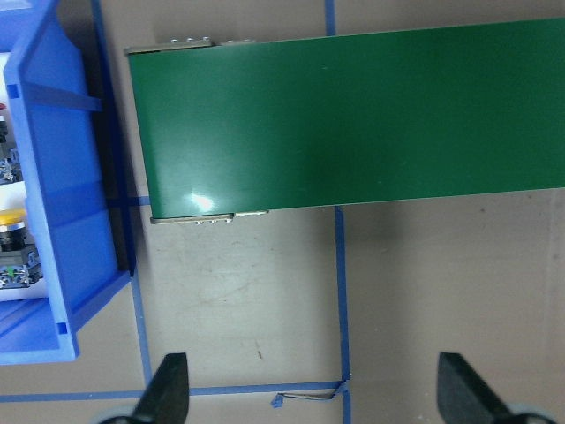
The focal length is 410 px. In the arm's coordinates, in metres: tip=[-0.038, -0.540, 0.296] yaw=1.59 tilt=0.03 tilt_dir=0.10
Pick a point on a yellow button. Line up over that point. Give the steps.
Yellow button: pixel (11, 216)
Where the gripper would land: (297, 226)
Gap right in the picture: about -0.285 m
Gap up in the picture: about 0.024 m
Picture right, in the arm's axes = (cos(yaw), sin(yaw)) = (cos(1.59), sin(1.59)) = (-0.019, 1.000)
Picture up, in the arm's axes = (-sin(yaw), cos(yaw)) = (-1.000, -0.019)
Move = gap right * picture right + gap up * picture up = -0.285 * (-0.019, 1.000) + 0.024 * (-1.000, -0.019) = (-0.019, -0.285) m
Goal = tip + move = (-0.038, -0.540) + (-0.019, -0.285) = (-0.057, -0.825) m
Distance to move = sqrt((-0.019)^2 + (-0.285)^2) = 0.286 m
Lined up already (within 0.02 m)? 0.286 >= 0.02, so no
